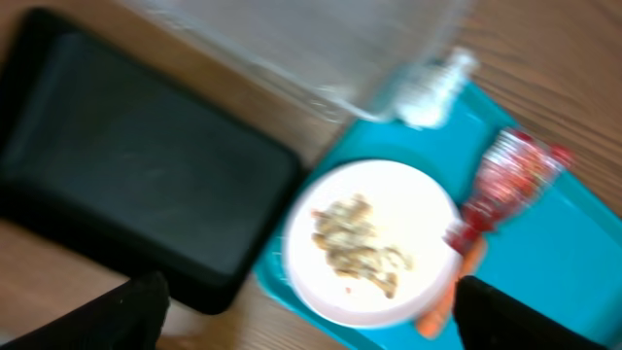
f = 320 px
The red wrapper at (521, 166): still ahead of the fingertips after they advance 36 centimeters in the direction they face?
no
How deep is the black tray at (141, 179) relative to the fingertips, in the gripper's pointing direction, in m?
0.211 meters
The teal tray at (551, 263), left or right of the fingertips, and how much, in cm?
right: 28.5 centimeters
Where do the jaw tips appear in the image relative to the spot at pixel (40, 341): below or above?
above
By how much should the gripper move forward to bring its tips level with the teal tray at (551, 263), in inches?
8.6 inches
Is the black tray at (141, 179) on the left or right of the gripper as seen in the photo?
left
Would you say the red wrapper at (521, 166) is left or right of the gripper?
right
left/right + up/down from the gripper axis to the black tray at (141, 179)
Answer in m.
left: 0.172 meters, down: 0.070 meters
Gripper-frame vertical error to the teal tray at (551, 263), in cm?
down: 18.5 centimeters
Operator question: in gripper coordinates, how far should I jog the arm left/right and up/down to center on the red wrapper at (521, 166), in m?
right: 0.216 meters, down: 0.062 meters
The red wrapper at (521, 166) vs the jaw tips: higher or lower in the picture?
higher
